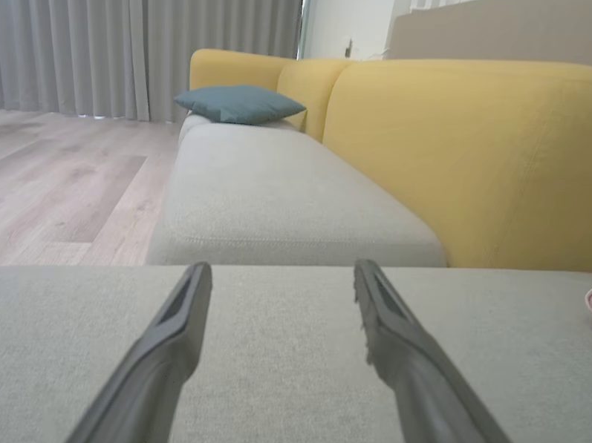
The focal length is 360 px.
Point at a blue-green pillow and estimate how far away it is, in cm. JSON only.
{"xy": [238, 103], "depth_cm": 162.0}
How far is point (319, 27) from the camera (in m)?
2.805
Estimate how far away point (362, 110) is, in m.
1.221
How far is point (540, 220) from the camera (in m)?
0.626
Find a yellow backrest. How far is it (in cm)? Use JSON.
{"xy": [488, 158], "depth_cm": 66.2}
